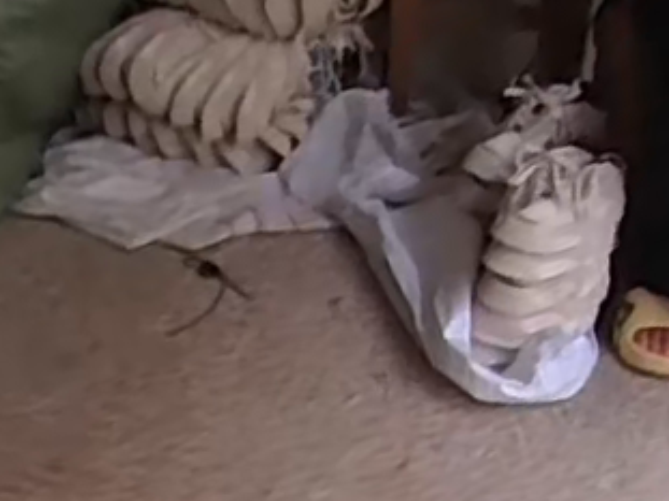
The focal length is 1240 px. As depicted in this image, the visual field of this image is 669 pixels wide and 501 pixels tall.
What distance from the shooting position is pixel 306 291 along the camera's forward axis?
1.696 m

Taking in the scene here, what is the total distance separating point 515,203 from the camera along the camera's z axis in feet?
4.982

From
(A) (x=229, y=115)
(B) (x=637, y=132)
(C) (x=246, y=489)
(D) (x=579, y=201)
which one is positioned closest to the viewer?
(C) (x=246, y=489)

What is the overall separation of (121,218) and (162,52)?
0.254 m

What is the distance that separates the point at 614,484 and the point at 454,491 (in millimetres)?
179

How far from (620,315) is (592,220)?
166mm

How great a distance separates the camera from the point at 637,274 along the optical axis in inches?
66.84

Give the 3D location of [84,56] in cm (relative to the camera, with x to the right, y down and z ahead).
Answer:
(-36.9, -28.5, 189.4)

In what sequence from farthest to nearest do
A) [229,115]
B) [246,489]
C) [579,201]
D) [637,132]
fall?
1. [229,115]
2. [637,132]
3. [579,201]
4. [246,489]

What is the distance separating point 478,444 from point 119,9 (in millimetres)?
945

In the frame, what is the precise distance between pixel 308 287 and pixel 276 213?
0.185m

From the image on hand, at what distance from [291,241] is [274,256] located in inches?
1.78

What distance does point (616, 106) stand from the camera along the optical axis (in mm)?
1743

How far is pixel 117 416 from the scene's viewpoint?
1.409m

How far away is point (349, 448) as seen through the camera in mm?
1360

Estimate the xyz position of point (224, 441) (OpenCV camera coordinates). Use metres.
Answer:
(-0.122, 0.214, 1.383)

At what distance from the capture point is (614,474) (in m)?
1.369

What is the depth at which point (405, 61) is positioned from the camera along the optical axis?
6.929 feet

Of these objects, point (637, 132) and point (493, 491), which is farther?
point (637, 132)

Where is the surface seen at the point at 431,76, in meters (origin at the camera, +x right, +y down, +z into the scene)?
(0.164, -0.293, 2.122)

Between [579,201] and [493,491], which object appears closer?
[493,491]

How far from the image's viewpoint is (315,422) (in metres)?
1.402

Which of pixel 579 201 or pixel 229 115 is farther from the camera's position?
pixel 229 115
